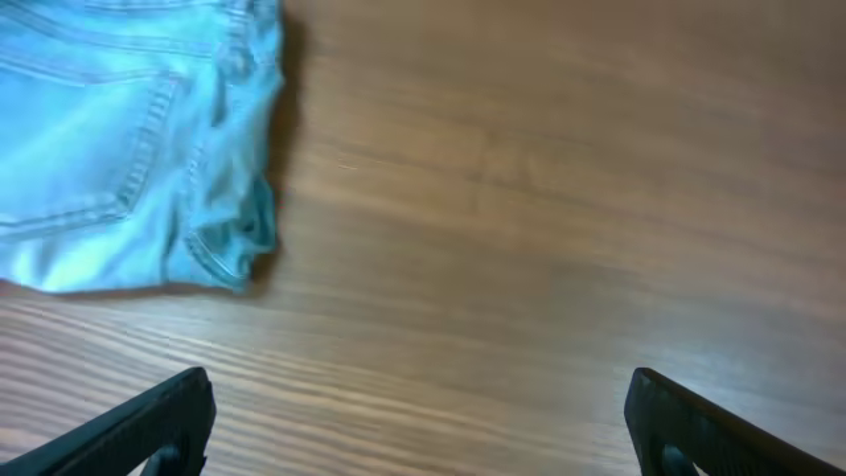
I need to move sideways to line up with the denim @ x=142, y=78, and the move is 19.2 centimetres left.
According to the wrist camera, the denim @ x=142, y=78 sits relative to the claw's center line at 4.3 centimetres up.
